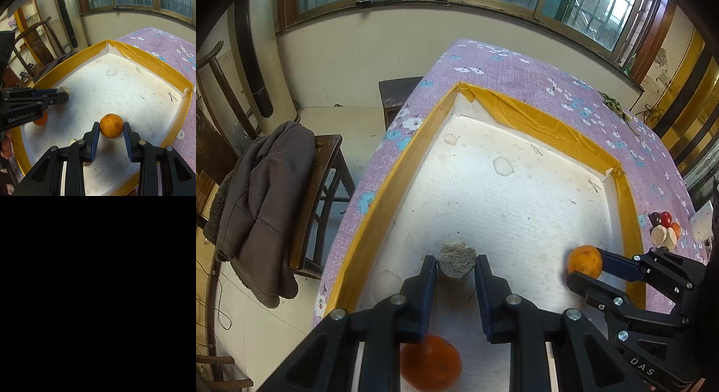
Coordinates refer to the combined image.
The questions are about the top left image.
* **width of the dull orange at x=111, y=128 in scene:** 1.2 inches.
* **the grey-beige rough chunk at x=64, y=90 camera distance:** 6.1 inches.
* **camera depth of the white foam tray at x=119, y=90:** 6.5 inches.
